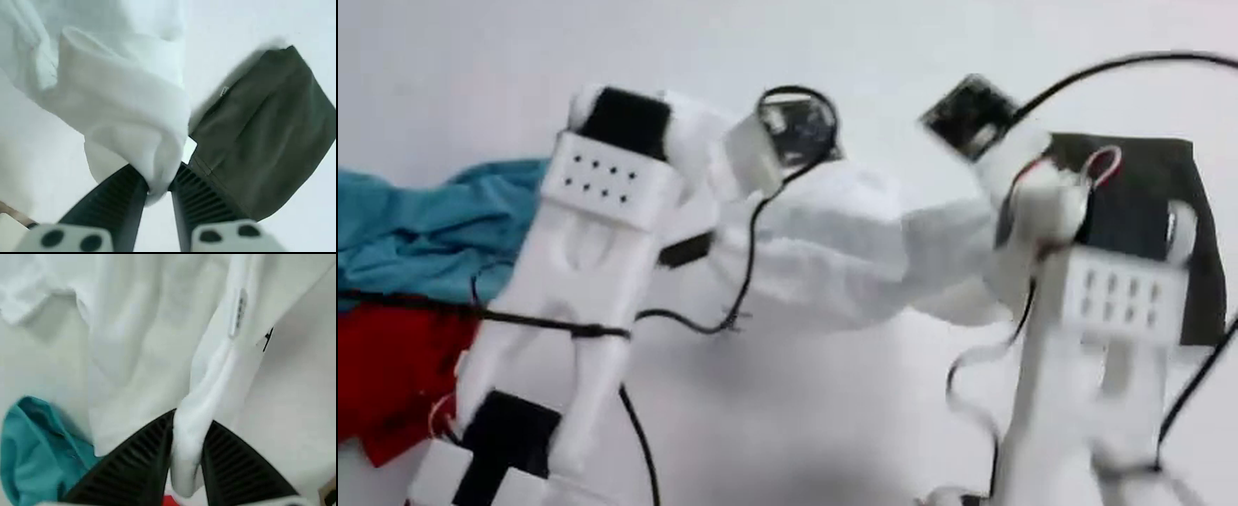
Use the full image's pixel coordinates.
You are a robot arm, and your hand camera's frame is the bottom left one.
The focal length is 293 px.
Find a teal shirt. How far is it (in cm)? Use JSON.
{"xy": [33, 448], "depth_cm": 25.0}
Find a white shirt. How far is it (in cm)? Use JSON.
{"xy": [157, 331], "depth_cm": 21.9}
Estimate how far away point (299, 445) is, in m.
0.248
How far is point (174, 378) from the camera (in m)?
0.229
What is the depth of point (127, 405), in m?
0.243
